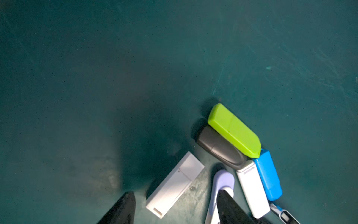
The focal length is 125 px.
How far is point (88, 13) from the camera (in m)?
0.085
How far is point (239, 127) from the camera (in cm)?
10.4
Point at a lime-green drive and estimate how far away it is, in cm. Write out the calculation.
Location: (234, 130)
Opposite edges: (211, 111), (260, 153)
Span in pixels = sqrt((260 - 211)**2 + (153 - 111)**2) = 65 px
True span ~ 5.7 cm
Depth = focal length * true span / span in pixels = 125 * 5.7 / 65 = 11.0 cm
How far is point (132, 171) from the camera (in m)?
0.103
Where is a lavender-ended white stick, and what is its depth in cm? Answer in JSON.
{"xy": [222, 180], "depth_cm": 11.2}
